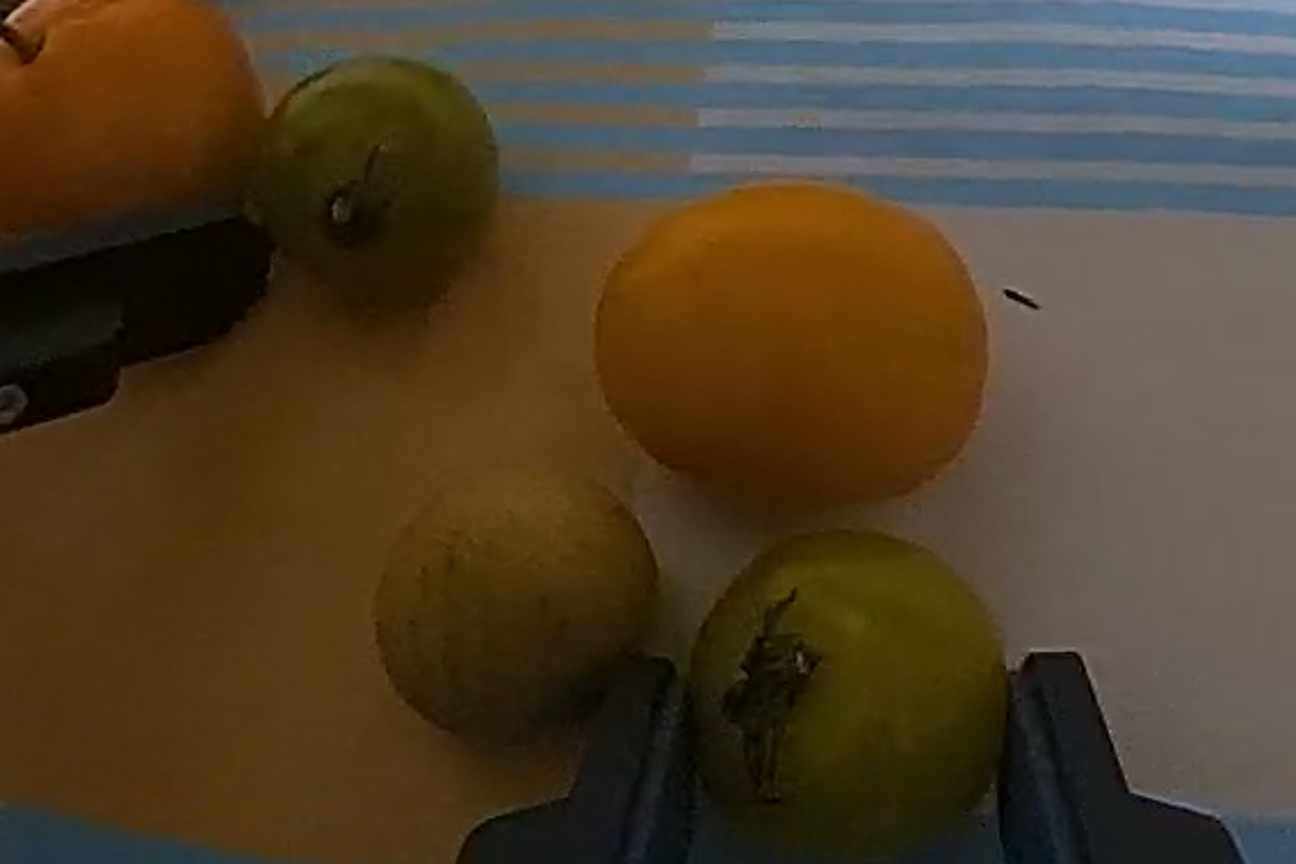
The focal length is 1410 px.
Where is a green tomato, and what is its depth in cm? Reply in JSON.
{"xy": [852, 694], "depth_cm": 10.6}
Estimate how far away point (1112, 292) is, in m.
0.153
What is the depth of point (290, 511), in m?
0.148
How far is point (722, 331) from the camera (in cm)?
12.6
